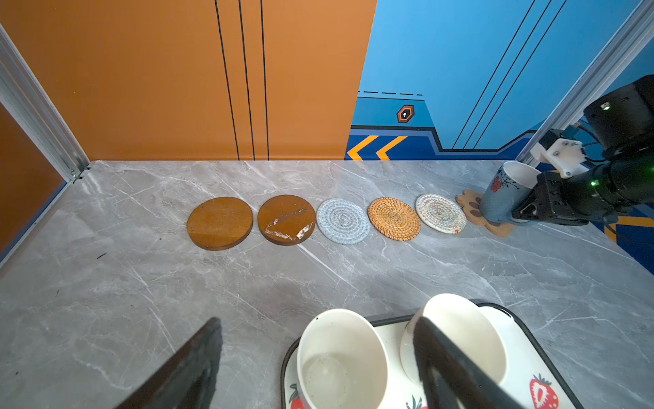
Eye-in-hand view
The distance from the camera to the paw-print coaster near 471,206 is 52 centimeters.
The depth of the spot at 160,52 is 41 centimeters.
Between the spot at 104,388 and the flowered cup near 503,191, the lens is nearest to the spot at 104,388.
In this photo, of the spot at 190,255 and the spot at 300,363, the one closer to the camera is the spot at 300,363.
